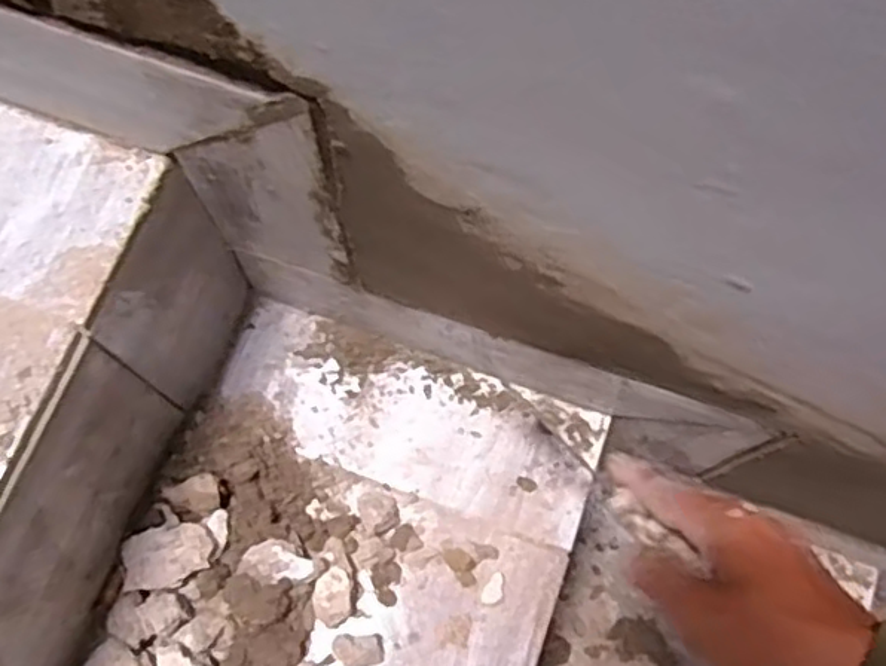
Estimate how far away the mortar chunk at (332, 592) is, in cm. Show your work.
Endpoints: (332, 565), (332, 627)
True size ≈ 3.7 cm
Apparent size = 627 − 565 = 62 px
Focal length ≈ 870 px
Depth = focal length × true size ÷ apparent size = 870 × 3.7 ÷ 62 = 51.9 cm
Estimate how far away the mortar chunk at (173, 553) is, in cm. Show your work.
Endpoints: (121, 562), (215, 546)
True size ≈ 5.6 cm
Apparent size = √((215 − 121)² + (562 − 546)²) = 95 px
Depth = focal length × true size ÷ apparent size = 870 × 5.6 ÷ 95 = 51.3 cm
